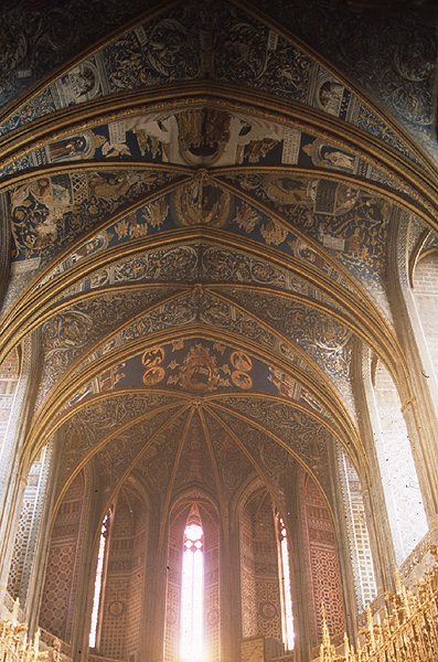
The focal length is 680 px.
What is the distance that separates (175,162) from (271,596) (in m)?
13.0

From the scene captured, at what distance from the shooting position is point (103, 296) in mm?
15797

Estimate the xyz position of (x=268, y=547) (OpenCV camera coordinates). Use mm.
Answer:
(1531, 6685, 20969)

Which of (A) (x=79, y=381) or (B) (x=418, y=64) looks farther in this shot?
(A) (x=79, y=381)

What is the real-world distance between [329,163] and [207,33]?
3.13 m

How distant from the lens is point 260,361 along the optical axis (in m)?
17.9

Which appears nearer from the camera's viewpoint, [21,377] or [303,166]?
[303,166]

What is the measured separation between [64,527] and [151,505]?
301 centimetres

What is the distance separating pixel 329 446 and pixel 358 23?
11441mm

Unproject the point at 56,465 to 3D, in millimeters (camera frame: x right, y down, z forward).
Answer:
(-4371, 3613, 18328)

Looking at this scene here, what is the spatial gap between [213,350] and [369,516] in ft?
20.3

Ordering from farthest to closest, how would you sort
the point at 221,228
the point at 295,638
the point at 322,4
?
the point at 295,638
the point at 221,228
the point at 322,4

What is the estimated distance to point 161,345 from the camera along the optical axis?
58.9 ft

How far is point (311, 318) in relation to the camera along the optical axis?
16141 mm

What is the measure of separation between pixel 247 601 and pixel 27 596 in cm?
661

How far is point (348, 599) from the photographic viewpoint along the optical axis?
16.0m

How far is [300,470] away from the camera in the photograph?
20484 mm

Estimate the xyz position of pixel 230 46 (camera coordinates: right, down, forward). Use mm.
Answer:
(185, -4759, 11391)

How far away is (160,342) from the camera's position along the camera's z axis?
690 inches

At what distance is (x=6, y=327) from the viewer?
13.0 meters

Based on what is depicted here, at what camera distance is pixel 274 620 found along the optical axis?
63.3 ft

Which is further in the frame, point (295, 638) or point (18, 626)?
point (295, 638)

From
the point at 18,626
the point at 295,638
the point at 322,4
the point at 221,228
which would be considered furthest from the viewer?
the point at 295,638
